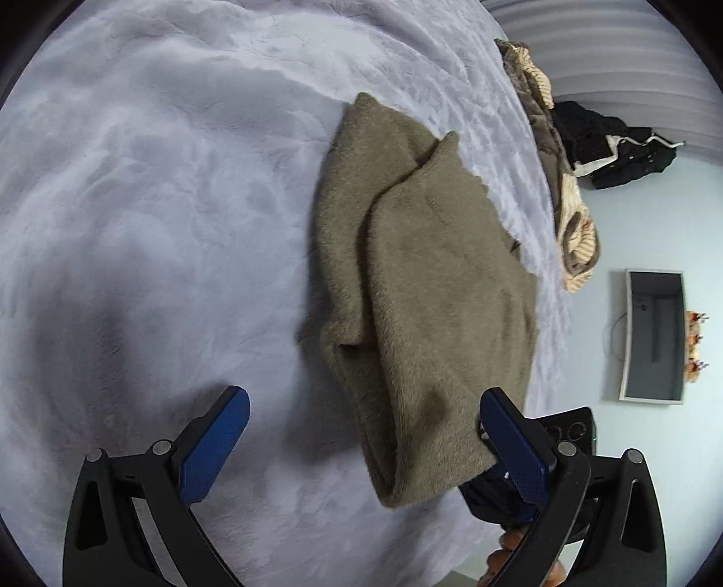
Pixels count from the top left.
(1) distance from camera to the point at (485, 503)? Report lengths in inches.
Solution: 6.3 in
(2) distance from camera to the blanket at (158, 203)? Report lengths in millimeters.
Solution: 95 mm
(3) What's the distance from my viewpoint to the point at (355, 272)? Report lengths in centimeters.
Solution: 15.7 cm
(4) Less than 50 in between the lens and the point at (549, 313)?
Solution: yes
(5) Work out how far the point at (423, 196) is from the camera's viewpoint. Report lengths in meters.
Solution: 0.204 m
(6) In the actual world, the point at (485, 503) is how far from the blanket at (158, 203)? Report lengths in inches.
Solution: 10.9 in
